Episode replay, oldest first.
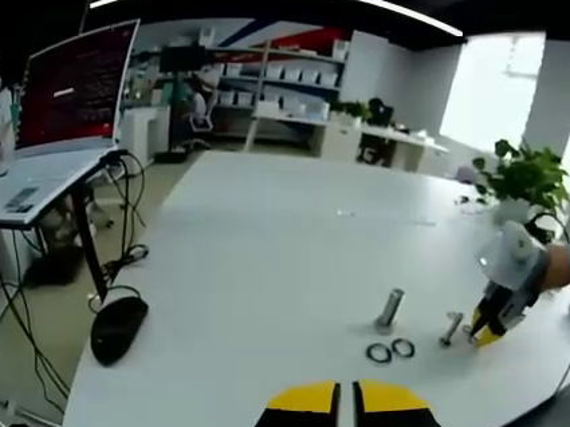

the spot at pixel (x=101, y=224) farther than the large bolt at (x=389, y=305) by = 72 inches
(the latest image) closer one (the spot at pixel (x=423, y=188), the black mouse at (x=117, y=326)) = the black mouse at (x=117, y=326)
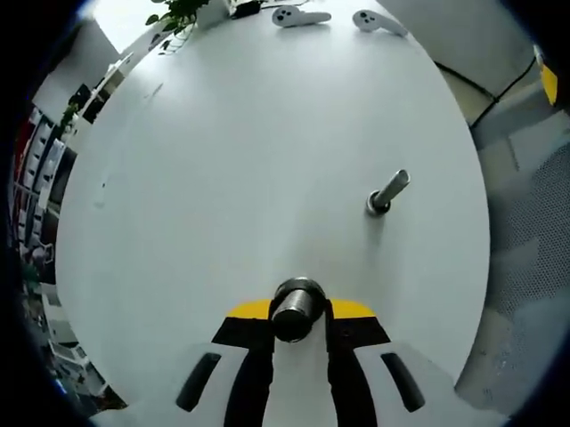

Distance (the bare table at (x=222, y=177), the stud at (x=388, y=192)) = 6 inches
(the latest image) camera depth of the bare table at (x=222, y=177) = 7 inches
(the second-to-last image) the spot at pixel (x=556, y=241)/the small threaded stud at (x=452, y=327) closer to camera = the small threaded stud at (x=452, y=327)
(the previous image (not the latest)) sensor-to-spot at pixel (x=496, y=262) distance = 10 inches
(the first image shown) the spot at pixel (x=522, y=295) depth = 10 inches
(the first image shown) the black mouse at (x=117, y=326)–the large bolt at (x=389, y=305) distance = 14 inches
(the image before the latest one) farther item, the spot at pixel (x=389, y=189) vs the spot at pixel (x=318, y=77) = the spot at pixel (x=318, y=77)
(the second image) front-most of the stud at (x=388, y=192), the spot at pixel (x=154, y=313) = the stud at (x=388, y=192)
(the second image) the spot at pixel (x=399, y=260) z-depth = 5 inches
